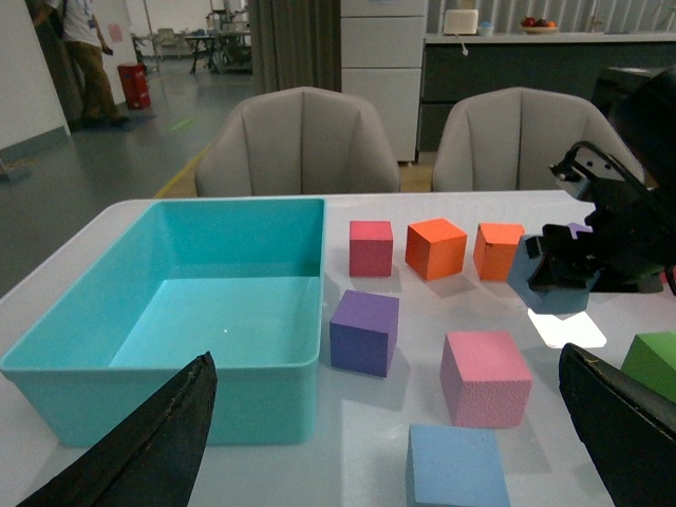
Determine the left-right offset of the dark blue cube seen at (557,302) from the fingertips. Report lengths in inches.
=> My estimate is 7.7in right.
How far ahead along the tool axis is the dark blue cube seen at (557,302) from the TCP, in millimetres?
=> The dark blue cube seen at (557,302) is 241mm ahead.
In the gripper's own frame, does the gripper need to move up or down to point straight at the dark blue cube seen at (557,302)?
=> In gripper coordinates, the vertical direction toward the dark blue cube seen at (557,302) is down.
